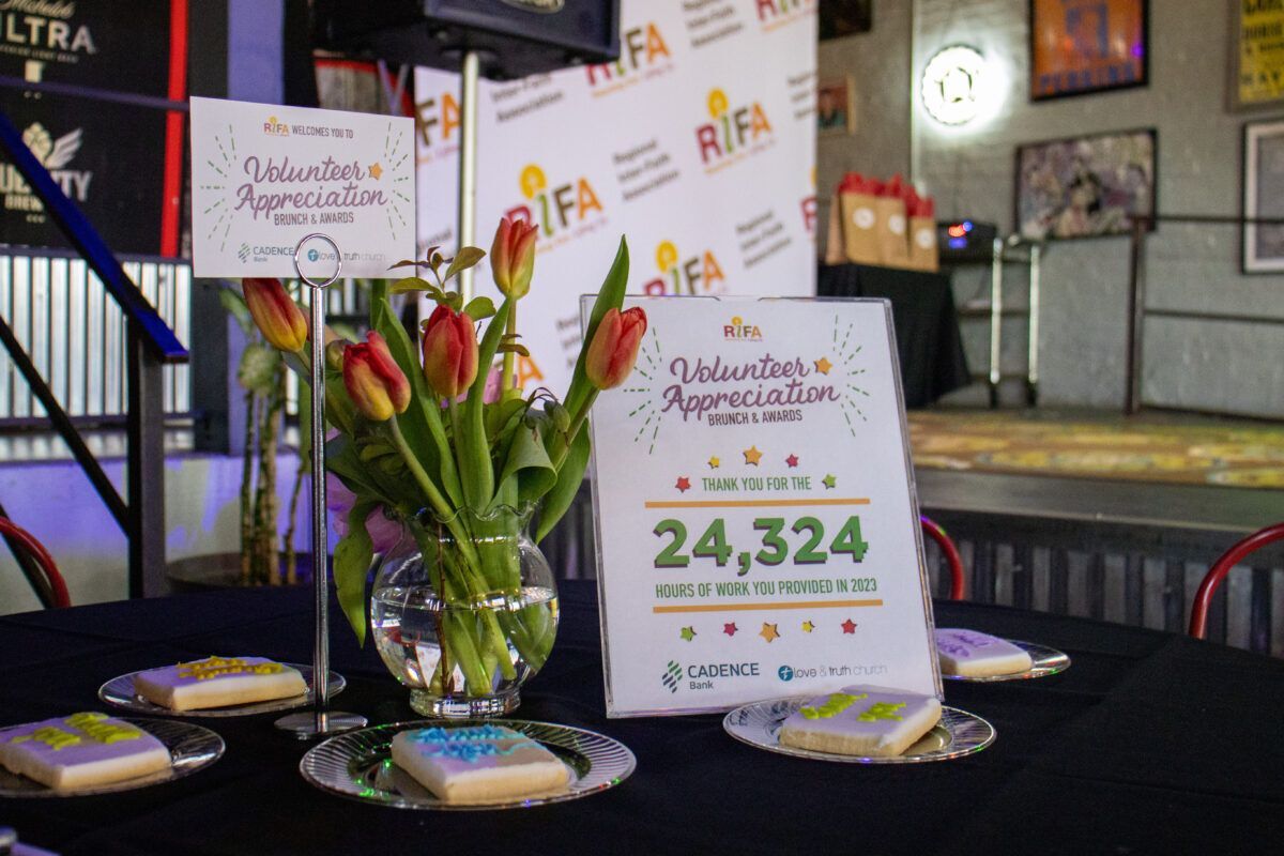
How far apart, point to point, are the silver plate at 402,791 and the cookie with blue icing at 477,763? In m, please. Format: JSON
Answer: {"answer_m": 0.05}
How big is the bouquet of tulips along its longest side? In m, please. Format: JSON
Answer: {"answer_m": 0.28}
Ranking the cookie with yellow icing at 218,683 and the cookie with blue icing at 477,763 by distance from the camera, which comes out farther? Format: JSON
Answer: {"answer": "cookie with yellow icing"}
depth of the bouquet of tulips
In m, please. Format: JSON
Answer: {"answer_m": 1.23}
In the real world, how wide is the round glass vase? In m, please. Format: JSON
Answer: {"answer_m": 0.12}
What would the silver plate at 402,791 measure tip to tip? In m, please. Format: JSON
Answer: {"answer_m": 0.20}
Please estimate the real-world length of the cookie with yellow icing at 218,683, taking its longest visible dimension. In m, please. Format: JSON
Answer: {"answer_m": 0.11}
